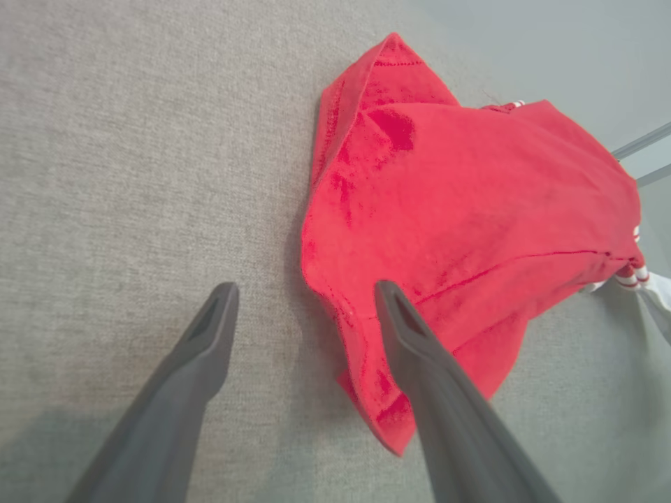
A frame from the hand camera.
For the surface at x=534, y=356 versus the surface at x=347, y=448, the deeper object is the surface at x=534, y=356.
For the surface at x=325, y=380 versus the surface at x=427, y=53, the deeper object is the surface at x=427, y=53.
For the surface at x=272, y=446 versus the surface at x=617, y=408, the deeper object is the surface at x=617, y=408.
